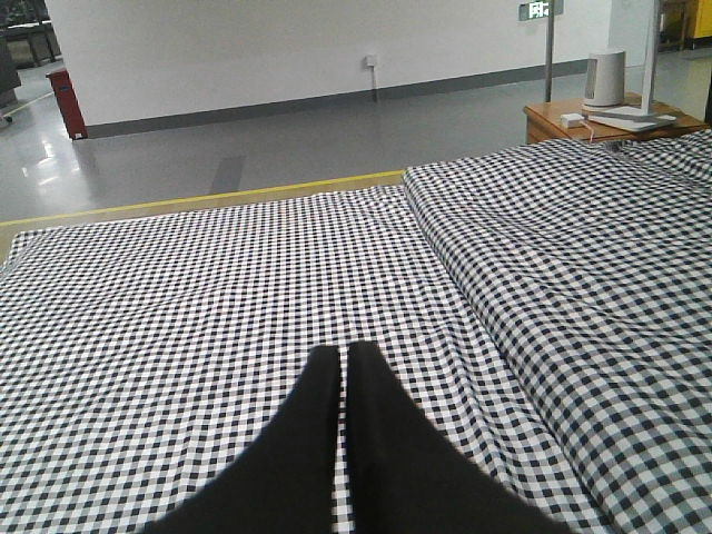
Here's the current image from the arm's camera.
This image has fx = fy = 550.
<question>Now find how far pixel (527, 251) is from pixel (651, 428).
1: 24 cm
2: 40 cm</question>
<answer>2</answer>
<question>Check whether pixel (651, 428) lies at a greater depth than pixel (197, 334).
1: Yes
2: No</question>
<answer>2</answer>
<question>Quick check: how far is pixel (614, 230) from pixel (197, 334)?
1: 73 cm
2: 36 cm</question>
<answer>1</answer>
